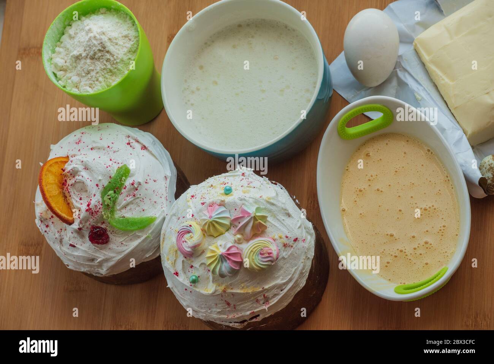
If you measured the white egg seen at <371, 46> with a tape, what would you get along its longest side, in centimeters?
Around 5.5 centimeters
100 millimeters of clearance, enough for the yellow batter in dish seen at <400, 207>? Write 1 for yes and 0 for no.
1
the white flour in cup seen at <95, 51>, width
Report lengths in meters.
Around 0.067 meters
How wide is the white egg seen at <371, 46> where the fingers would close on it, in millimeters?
Around 39 millimeters
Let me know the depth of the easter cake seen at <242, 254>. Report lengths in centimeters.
Around 49.9 centimeters
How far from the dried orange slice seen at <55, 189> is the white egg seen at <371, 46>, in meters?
Around 0.241 meters
